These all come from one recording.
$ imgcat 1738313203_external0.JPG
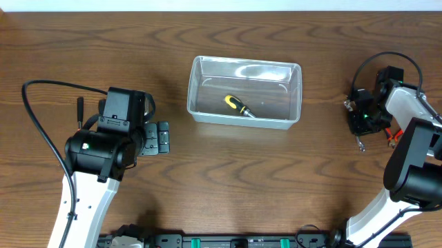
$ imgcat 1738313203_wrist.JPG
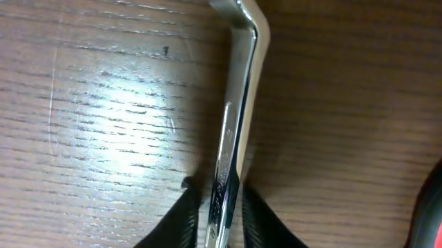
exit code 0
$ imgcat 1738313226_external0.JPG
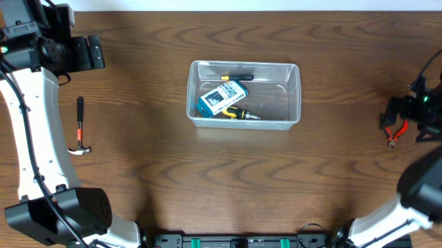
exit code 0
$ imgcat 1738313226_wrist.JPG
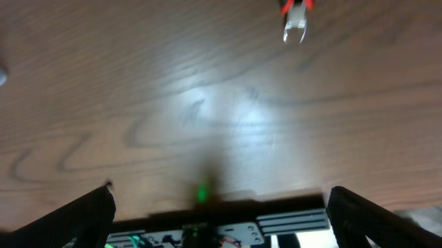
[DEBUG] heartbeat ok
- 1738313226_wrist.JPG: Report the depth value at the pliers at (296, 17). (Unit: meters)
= 0.180
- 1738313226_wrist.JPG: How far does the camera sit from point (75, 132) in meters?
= 0.293
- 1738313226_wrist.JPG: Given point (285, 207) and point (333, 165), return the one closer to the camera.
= point (333, 165)
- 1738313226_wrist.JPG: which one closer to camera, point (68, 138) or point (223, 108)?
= point (223, 108)
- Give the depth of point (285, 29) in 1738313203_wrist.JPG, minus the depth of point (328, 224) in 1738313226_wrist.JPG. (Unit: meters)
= -0.265
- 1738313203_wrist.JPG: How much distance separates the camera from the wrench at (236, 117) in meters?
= 0.077
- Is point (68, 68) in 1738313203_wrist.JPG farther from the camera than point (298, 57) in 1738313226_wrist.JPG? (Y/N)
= N
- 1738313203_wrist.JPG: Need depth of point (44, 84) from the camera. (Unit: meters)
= 0.077
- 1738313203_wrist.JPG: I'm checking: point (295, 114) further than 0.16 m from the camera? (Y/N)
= N
